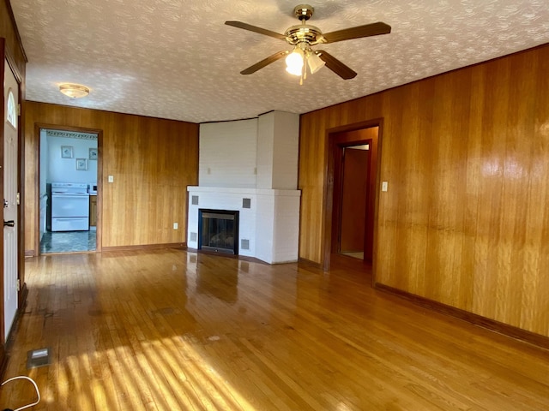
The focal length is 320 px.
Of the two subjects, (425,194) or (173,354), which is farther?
(425,194)

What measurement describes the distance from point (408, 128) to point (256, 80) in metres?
1.82

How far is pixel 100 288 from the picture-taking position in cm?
365

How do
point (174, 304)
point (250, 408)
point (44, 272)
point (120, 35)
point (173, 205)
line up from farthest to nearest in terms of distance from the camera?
1. point (173, 205)
2. point (44, 272)
3. point (174, 304)
4. point (120, 35)
5. point (250, 408)

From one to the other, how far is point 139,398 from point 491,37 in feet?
11.3

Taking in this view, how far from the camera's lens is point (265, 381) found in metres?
1.98

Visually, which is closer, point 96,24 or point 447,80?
point 96,24

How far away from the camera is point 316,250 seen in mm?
5012

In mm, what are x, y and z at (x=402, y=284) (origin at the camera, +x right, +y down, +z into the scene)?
(1468, 908, 3709)

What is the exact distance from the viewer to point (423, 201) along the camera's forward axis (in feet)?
11.5

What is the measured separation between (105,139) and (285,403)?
528cm

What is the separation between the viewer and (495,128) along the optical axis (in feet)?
9.53

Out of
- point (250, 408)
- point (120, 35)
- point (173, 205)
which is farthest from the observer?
point (173, 205)

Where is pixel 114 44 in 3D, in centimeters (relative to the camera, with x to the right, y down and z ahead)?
(-141, -142, 285)

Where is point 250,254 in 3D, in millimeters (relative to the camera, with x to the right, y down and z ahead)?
(-412, 831, 5461)

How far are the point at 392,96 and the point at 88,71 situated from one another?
3471 millimetres

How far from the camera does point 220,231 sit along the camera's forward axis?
586 centimetres

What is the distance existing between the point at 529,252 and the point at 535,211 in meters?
0.34

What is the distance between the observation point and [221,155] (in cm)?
609

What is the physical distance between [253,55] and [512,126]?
2.36 m

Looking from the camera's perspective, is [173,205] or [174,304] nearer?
[174,304]

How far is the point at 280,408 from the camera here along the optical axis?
1735mm

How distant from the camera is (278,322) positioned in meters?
2.87
